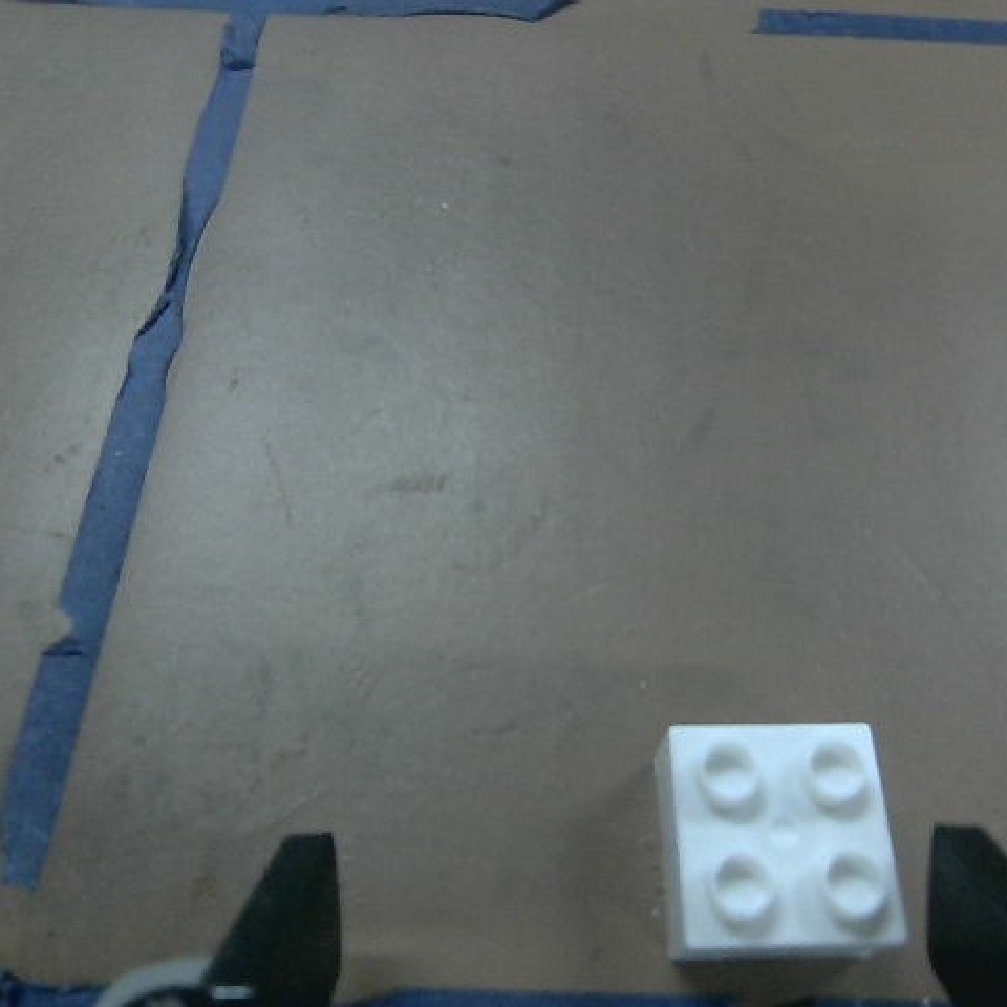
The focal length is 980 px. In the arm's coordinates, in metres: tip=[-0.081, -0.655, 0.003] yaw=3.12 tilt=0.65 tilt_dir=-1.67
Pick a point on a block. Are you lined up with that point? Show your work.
Block: pixel (773, 812)
Spot straight below the gripper: (626, 858)
Offset right in the image: about 0.020 m
Offset up in the image: about 0.002 m
Image right, in the arm's axes = (cos(yaw), sin(yaw)) = (cos(3.12), sin(3.12)) = (-1.000, 0.022)
Image up, in the arm's axes = (-sin(yaw), cos(yaw)) = (-0.022, -1.000)
Move = offset right * image right + offset up * image up = 0.020 * (-1.000, 0.022) + 0.002 * (-0.022, -1.000) = (-0.020, -0.002) m
New position = tip + move = (-0.081, -0.655) + (-0.020, -0.002) = (-0.101, -0.657) m
Distance to move = sqrt((-0.020)^2 + (-0.002)^2) = 0.02010 m
Lined up (within 0.02 m)? 0.02010 >= 0.02, so no
